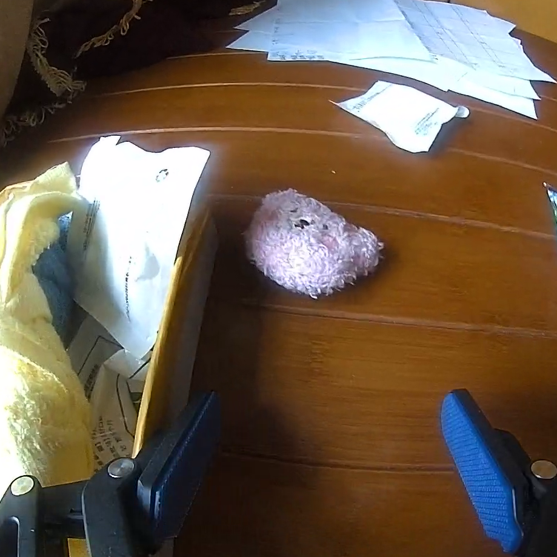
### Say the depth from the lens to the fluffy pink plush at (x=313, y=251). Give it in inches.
It's about 5.7 inches away.

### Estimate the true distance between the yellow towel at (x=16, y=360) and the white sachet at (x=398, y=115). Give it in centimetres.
About 24.7 centimetres apart.

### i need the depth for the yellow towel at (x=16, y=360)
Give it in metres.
It's 0.073 metres away.

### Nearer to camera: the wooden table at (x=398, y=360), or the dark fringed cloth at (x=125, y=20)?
The wooden table, it seems.

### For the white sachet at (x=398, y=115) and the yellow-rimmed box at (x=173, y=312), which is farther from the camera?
The white sachet is further.

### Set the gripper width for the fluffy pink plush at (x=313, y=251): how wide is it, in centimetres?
It's about 5.3 centimetres across.

